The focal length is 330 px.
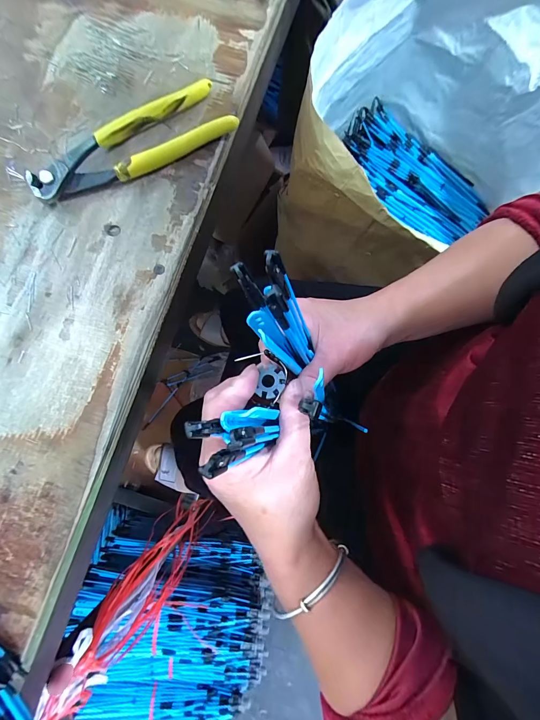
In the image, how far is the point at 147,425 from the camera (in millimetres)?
1004

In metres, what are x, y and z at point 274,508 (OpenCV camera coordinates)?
(0.002, 0.084, 0.186)

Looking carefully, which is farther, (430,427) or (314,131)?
(314,131)

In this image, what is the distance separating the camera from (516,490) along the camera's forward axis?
0.150 metres

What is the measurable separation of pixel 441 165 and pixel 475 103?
101 millimetres

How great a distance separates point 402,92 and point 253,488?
0.704 m

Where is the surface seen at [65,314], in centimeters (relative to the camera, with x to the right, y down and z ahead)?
(-15.2, -3.3, 24.3)

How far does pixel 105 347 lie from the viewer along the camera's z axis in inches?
9.32

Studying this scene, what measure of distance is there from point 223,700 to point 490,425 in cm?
74.5

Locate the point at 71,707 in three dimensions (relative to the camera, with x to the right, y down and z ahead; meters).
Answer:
(-0.168, 0.295, 0.279)

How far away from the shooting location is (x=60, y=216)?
259mm

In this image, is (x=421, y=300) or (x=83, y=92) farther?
(x=83, y=92)

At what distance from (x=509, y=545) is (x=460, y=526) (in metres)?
0.045

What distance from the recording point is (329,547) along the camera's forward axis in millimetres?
214

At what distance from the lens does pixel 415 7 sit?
1.432 feet

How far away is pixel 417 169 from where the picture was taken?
59.9cm

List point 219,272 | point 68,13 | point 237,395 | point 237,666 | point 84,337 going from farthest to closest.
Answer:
point 219,272
point 237,666
point 68,13
point 84,337
point 237,395

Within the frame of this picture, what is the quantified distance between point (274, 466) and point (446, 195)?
64.1 cm

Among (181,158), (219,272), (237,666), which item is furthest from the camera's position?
(219,272)

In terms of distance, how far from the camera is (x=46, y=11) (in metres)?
0.306

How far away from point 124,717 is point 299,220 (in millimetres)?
909

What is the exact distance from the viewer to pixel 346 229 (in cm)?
45.6

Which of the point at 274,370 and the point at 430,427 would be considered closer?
the point at 274,370
